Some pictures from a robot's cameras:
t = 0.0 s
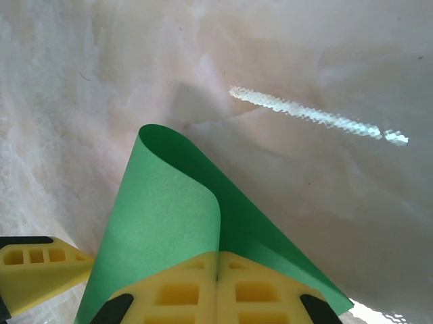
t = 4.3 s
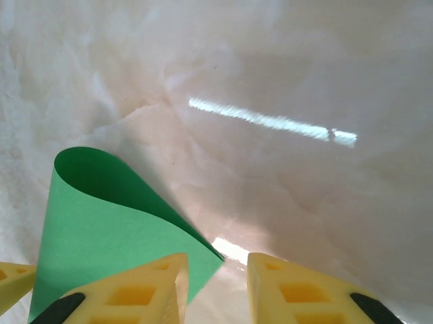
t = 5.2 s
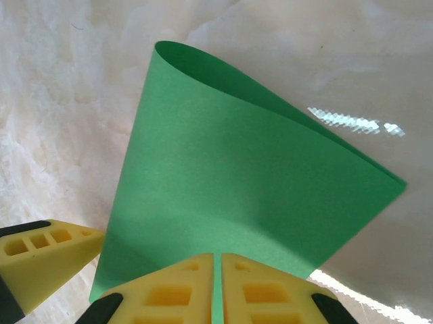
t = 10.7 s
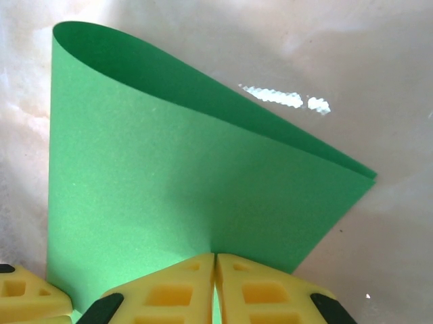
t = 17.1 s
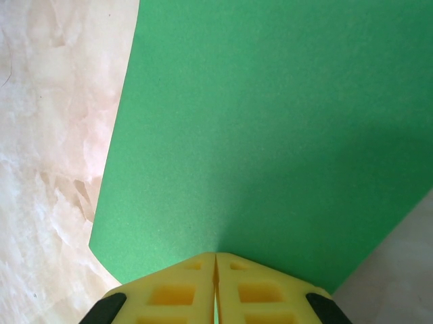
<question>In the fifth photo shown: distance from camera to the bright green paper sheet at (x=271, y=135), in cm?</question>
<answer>The camera is 7.4 centimetres from the bright green paper sheet at (x=271, y=135).</answer>
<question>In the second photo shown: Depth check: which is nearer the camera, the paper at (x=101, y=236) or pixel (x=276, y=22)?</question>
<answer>Pixel (x=276, y=22) is closer to the camera.</answer>
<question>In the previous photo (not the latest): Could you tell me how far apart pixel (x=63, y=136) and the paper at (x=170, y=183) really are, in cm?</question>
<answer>They're about 4.4 centimetres apart.</answer>
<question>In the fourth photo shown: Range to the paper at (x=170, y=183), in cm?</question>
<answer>Roughly 8.4 centimetres from the viewpoint.</answer>
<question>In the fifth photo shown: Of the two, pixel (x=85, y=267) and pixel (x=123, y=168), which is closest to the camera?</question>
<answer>Pretty sure it's pixel (x=123, y=168).</answer>
